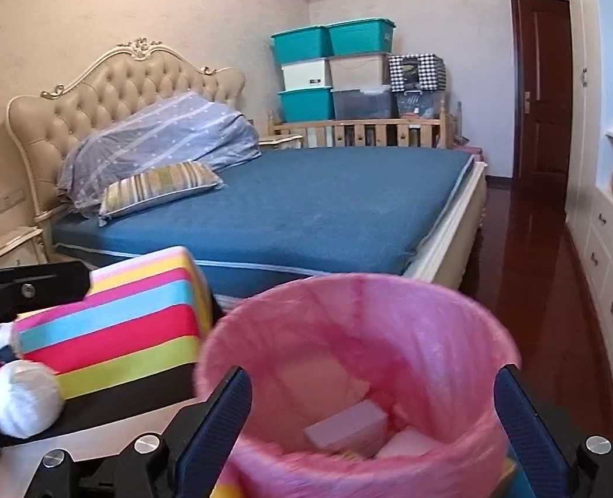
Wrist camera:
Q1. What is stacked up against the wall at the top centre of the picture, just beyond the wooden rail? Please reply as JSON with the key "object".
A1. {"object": "storage bins"}

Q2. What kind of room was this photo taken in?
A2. A bedroom

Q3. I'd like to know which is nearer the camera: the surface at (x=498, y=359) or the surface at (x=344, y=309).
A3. The surface at (x=498, y=359), it seems.

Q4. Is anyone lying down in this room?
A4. No, nobody is.

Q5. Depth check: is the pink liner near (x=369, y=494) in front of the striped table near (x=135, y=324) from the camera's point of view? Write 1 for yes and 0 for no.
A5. 1

